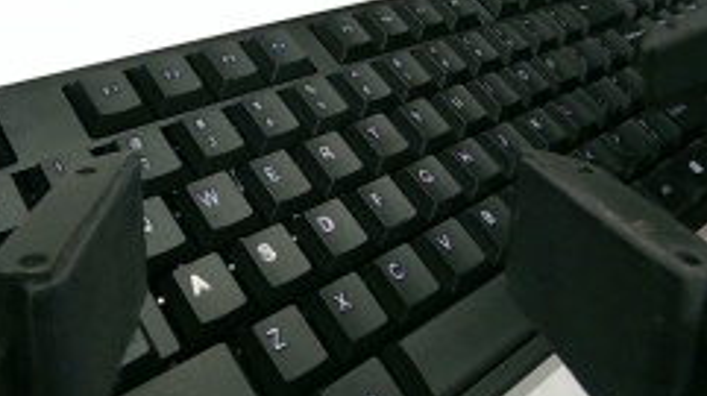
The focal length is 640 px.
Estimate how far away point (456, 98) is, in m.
0.208
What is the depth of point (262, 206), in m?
0.163
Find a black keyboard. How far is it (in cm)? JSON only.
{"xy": [327, 127], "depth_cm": 18.6}
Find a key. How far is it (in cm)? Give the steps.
Position in the image: (473, 332)
Edge pixels: (438, 314), (480, 374)
Apparent size = √((480 - 438)² + (374 - 314)²) = 73 px
Physical size ≈ 1.7 cm
Distance from the camera = focal length · physical size / apparent size = 640 · 1.7 / 73 = 14.9 cm
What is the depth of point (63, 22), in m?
0.212
